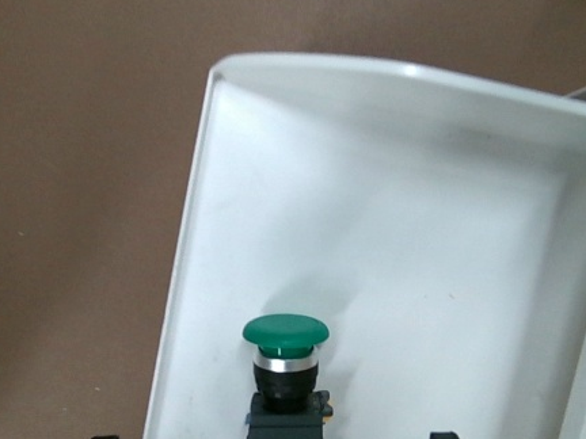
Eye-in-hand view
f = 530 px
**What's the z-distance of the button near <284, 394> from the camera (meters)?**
0.224 metres

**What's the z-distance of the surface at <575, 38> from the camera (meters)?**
0.329 metres

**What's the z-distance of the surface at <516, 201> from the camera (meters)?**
0.252 metres

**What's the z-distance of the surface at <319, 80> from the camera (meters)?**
0.231 metres

